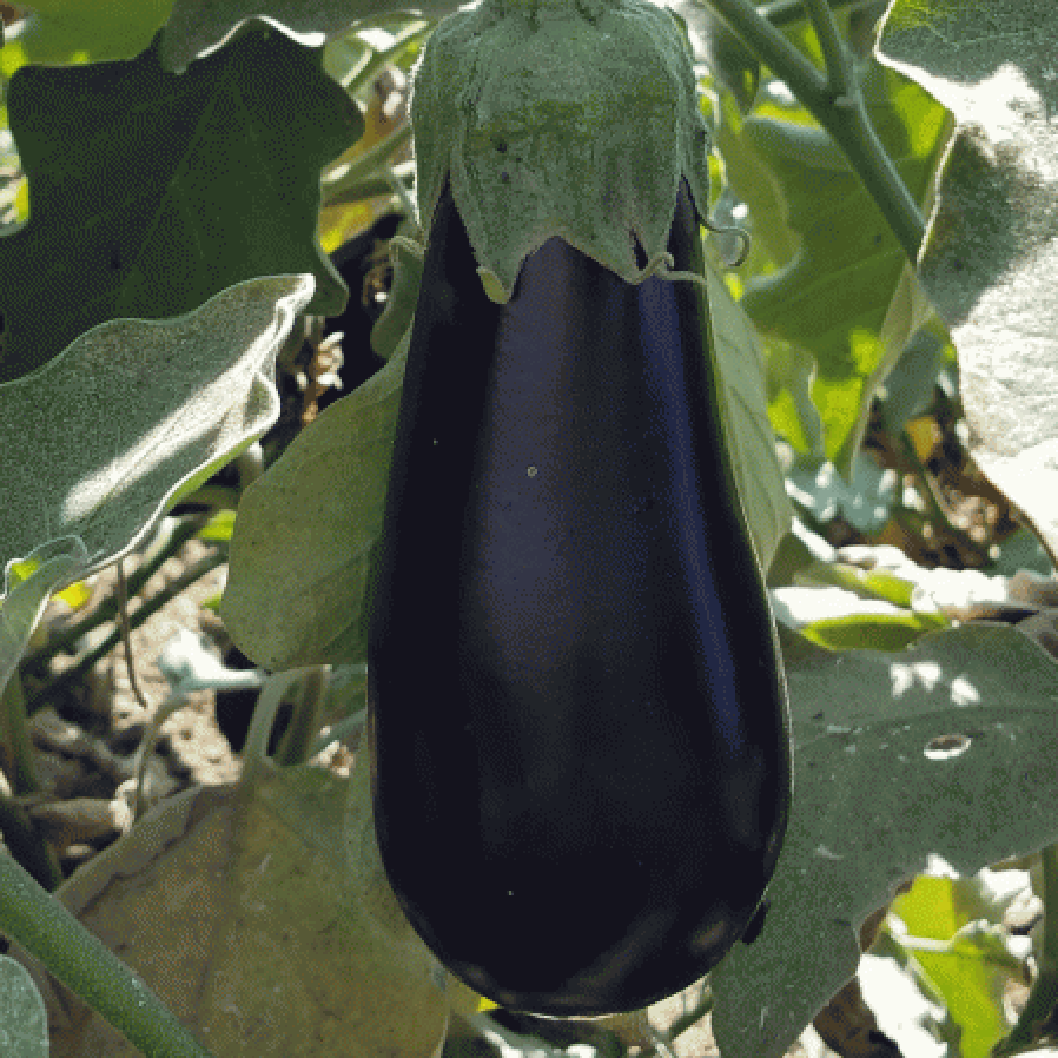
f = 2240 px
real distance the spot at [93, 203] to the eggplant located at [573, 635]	25.3 cm
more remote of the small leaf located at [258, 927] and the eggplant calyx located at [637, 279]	the small leaf
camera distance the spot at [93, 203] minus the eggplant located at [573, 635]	18.2 cm
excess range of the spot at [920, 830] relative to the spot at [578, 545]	10.0 cm
